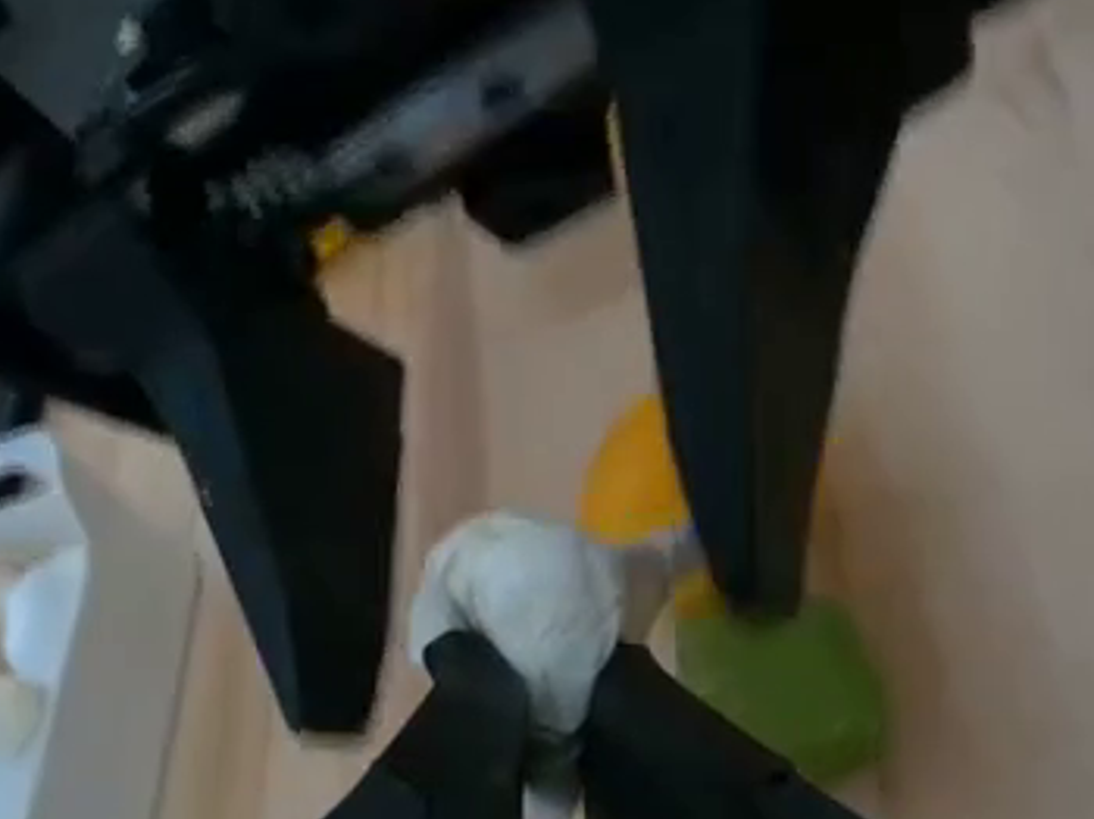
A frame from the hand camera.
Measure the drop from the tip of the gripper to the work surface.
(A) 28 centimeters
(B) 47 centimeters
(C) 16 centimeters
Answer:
C
